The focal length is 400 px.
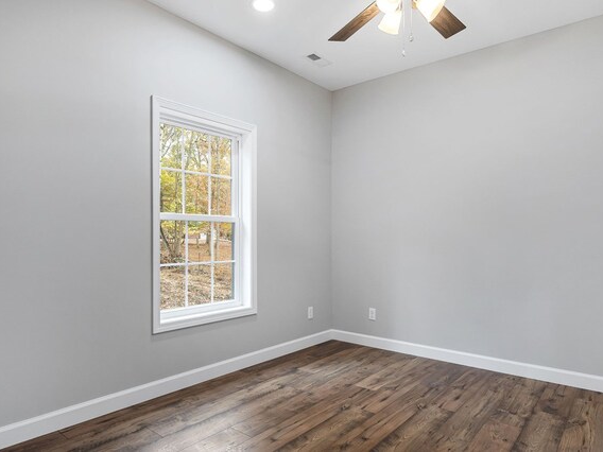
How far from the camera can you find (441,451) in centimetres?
224

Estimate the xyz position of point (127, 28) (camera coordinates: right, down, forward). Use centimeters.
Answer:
(-121, -137, 278)

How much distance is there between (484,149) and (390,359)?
2128 mm

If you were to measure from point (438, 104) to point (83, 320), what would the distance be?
138 inches

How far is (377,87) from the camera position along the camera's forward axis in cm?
432

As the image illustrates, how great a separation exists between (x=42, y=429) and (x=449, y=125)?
3.91m

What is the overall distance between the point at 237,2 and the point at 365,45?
1.21m

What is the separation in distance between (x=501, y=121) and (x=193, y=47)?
268cm

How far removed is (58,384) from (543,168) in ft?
12.6

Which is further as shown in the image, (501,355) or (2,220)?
(501,355)

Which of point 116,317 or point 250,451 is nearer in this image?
point 250,451

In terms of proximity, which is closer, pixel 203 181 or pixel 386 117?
pixel 203 181

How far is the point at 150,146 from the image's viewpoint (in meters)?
2.90

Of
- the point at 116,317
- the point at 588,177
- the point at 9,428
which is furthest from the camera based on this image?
the point at 588,177

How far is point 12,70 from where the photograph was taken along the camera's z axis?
88.5 inches

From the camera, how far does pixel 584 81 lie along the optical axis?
3.19 m

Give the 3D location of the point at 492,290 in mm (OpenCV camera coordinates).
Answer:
(1674, 565, 3579)

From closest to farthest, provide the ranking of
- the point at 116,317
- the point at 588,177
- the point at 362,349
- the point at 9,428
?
the point at 9,428 < the point at 116,317 < the point at 588,177 < the point at 362,349

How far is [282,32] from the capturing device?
3326mm

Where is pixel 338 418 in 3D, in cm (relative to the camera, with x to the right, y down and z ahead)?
(24, 125, 262)

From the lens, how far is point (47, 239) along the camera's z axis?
2.36 meters

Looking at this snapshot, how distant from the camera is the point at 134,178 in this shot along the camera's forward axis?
9.21ft

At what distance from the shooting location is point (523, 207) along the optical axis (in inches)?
135
